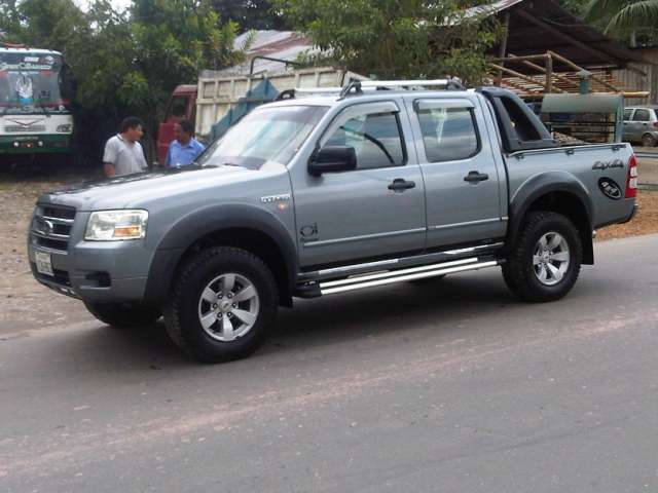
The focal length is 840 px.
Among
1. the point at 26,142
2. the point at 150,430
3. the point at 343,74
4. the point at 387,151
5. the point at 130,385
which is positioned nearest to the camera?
the point at 150,430

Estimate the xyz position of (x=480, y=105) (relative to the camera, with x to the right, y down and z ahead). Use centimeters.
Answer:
(129, -121, 720)

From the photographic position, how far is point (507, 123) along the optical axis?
7273mm

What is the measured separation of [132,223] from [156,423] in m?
1.39

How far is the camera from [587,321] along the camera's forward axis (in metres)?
6.83

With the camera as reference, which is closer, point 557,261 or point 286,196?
point 286,196

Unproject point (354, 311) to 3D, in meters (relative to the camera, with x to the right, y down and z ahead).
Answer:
(0.22, 0.58, 7.52)

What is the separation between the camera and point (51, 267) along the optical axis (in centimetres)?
577

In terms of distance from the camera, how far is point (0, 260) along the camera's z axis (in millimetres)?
10039

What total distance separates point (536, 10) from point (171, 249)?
1720 centimetres

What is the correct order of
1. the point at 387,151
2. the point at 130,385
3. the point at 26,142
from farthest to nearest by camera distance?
the point at 26,142 > the point at 387,151 > the point at 130,385

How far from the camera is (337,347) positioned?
20.6ft

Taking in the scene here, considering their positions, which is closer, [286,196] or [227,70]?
[286,196]

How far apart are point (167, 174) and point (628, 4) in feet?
64.7

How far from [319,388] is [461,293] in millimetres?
3231

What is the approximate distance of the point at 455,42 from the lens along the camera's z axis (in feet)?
46.0

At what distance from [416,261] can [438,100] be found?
1370mm

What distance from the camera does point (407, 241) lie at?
6543 millimetres

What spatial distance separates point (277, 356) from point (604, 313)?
2896 millimetres

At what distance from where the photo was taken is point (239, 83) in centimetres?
1614

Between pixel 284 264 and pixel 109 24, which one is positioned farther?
pixel 109 24

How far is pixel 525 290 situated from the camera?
7336 mm

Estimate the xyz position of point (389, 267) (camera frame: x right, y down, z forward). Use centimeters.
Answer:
(47, 16, 652)
